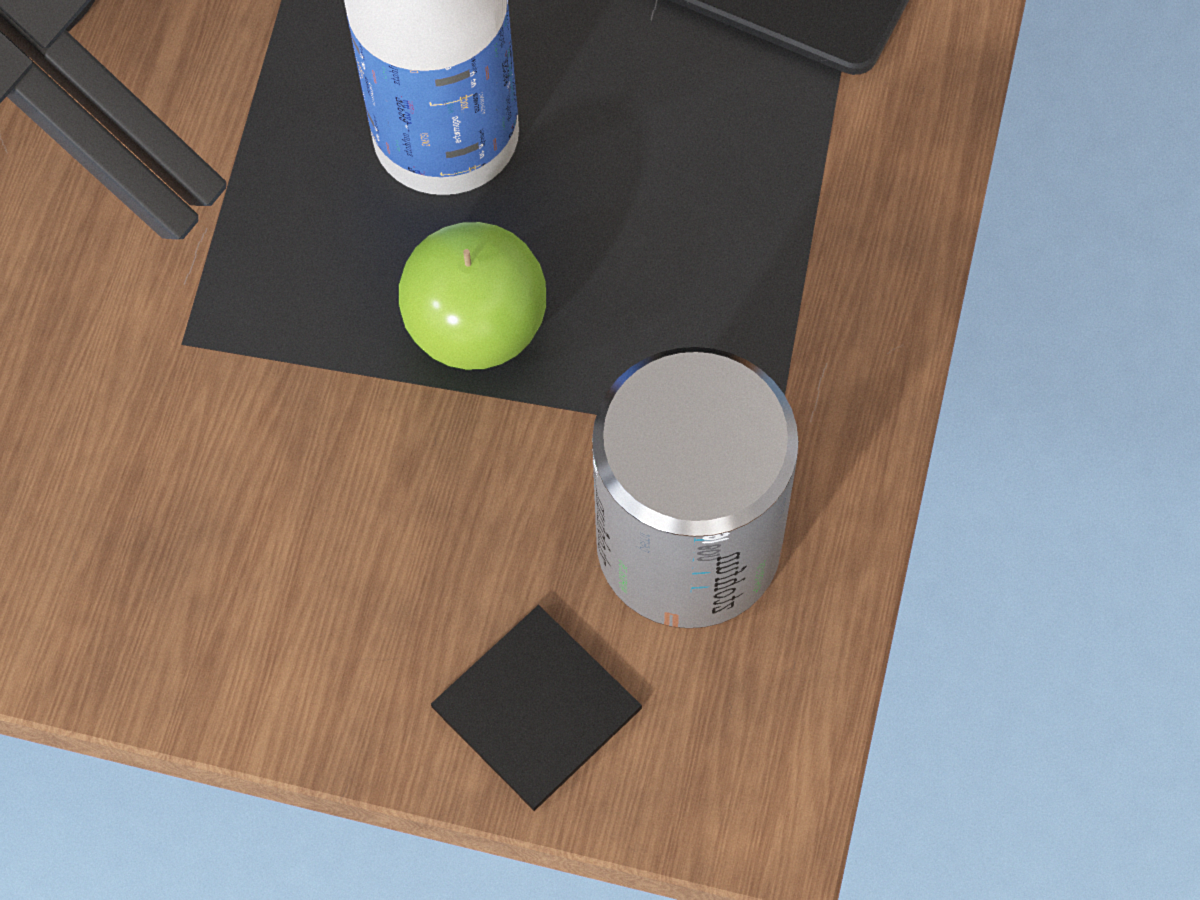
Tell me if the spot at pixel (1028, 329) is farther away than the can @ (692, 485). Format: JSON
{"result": true}

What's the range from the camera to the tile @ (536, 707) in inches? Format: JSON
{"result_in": 34.9}

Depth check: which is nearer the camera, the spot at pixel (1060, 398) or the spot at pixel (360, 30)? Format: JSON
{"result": "spot at pixel (360, 30)"}

